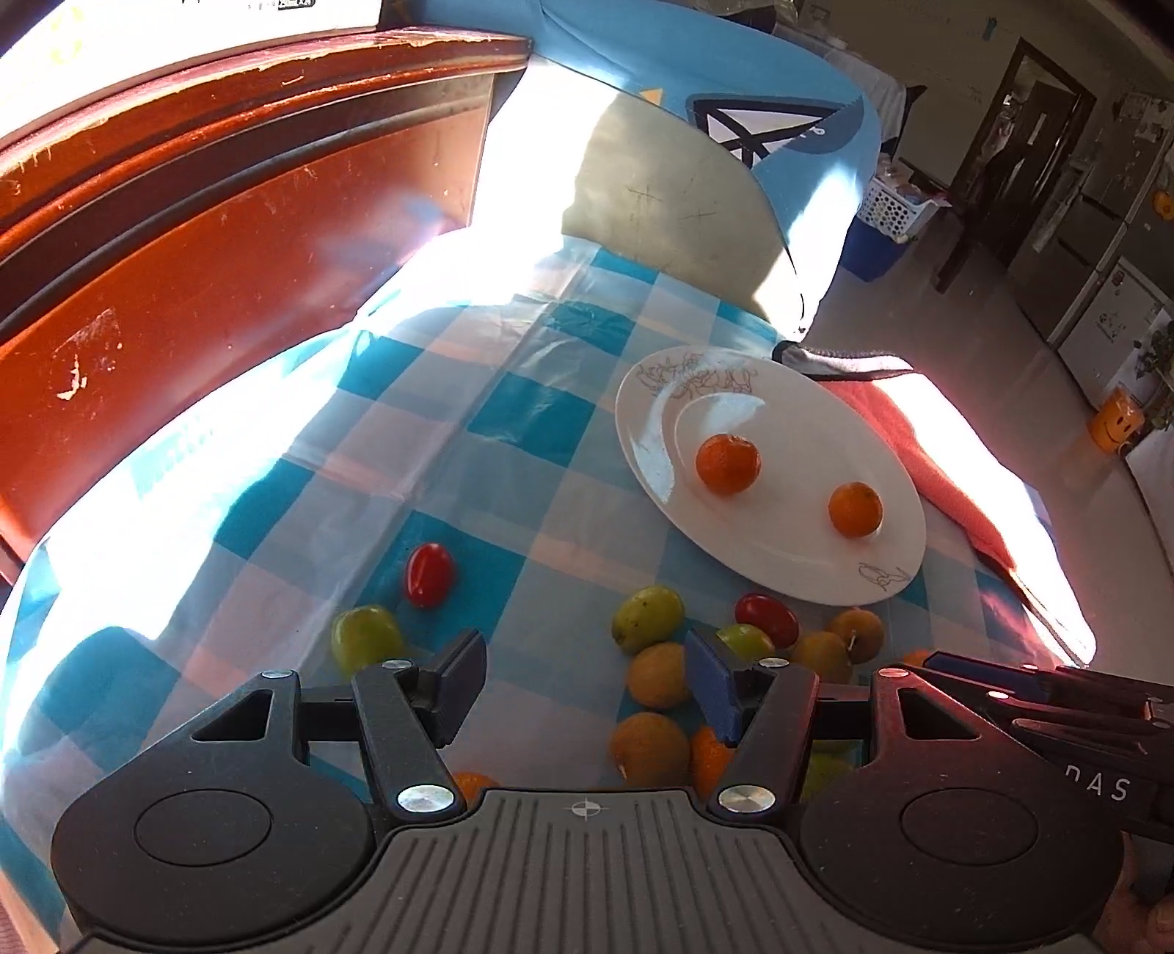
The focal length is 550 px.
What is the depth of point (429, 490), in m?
0.244
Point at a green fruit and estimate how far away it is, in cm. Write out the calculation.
Pixel: (650, 614)
Edges: (612, 635), (681, 600)
Size in pixels = sqrt((681 - 612)^2 + (635 - 600)^2) = 77 px
True size: about 3.1 cm
Distance = focal length * true size / size in pixels = 550 * 3.1 / 77 = 22.1 cm
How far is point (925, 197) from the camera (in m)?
1.263
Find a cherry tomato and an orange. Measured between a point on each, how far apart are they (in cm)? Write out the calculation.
Cherry tomato: pixel (430, 571), depth: about 20.5 cm
Orange: pixel (727, 461), depth: about 27.0 cm
Difference across the image: about 14.0 cm
Depth difference = 27.0 - 20.5 = 6.5 cm
Straight-line distance = sqrt(difference across the image^2 + depth difference^2) = sqrt(14.0^2 + 6.5^2) = 15.4 cm
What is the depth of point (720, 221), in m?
0.393
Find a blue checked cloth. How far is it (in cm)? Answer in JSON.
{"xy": [454, 419], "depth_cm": 27.7}
